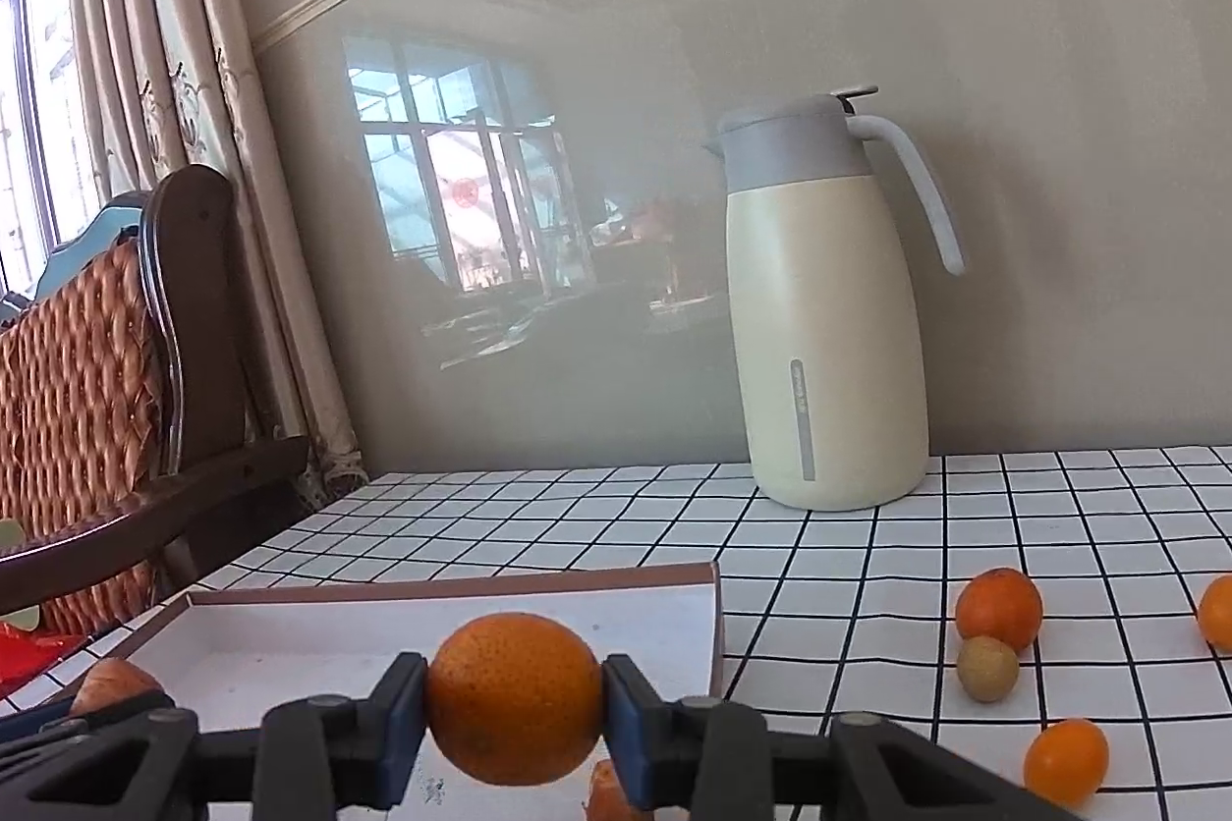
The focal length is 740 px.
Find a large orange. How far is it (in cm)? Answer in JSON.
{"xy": [513, 691], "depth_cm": 11.9}
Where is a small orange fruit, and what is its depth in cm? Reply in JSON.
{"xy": [1004, 608], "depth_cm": 25.9}
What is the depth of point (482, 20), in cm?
58.9
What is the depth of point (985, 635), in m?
0.251
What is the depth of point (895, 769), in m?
0.078
